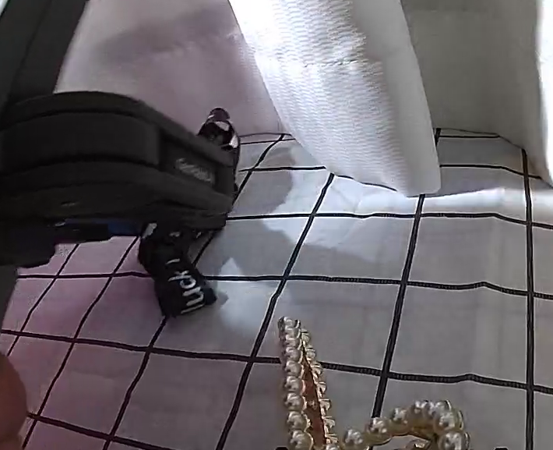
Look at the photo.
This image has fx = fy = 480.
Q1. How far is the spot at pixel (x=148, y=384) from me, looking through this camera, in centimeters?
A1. About 16.8 cm.

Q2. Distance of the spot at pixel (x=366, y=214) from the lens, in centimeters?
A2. About 20.6 cm.

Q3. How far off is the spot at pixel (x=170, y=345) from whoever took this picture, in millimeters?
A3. About 180 mm.

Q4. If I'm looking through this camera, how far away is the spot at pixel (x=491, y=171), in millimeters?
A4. About 210 mm.

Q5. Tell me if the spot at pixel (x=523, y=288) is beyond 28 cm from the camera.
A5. No.

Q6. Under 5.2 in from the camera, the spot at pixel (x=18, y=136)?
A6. Yes.

